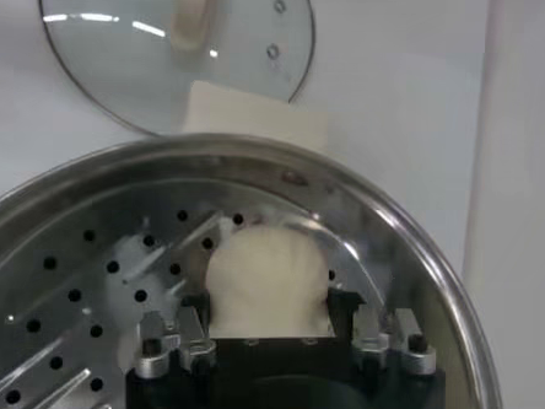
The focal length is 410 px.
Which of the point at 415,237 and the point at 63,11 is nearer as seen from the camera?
the point at 415,237

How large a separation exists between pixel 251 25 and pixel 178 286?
32.2 cm

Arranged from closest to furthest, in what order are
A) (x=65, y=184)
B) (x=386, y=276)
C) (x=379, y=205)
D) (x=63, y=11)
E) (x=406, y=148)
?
(x=65, y=184) → (x=379, y=205) → (x=386, y=276) → (x=63, y=11) → (x=406, y=148)

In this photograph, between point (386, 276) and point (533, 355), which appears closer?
point (386, 276)

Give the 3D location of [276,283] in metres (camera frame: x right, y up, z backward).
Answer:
(0.002, -0.045, -0.234)

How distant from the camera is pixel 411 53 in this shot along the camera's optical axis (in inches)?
20.39

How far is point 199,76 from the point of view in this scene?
0.416 metres

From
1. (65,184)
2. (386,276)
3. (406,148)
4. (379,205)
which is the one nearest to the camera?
(65,184)

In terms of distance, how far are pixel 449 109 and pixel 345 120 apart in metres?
0.156

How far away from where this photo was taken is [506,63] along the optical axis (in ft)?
1.768

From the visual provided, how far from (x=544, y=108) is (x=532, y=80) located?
46 mm

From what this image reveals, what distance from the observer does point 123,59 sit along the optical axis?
39.2 cm

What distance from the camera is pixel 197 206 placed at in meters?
0.251

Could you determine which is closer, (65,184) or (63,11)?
(65,184)

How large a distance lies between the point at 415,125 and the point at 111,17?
1.197 feet

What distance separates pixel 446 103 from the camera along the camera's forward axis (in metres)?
0.527

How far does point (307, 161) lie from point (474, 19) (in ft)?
1.643

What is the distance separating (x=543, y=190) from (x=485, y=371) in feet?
1.011

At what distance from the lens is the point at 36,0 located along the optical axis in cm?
37.2

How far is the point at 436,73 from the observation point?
527 millimetres

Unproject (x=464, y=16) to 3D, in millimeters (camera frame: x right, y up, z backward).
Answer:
(259, 253, -558)

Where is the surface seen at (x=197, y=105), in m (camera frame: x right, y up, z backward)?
(-0.037, 0.048, -0.195)

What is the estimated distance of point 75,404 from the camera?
0.686 feet
